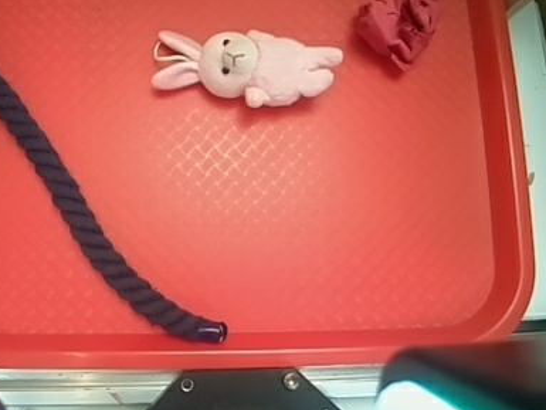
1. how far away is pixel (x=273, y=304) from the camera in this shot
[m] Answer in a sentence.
Pixel (x=273, y=304) lies at roughly 0.284 m from the camera.
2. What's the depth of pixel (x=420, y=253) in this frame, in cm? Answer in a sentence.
Pixel (x=420, y=253) lies at roughly 30.3 cm from the camera.
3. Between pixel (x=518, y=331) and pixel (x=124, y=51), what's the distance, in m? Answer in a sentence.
A straight line from pixel (x=518, y=331) to pixel (x=124, y=51) would be 0.309 m long.
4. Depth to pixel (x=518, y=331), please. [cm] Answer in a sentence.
Pixel (x=518, y=331) sits 31.2 cm from the camera.
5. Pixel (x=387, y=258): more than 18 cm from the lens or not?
yes
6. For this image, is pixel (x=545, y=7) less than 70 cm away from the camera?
yes
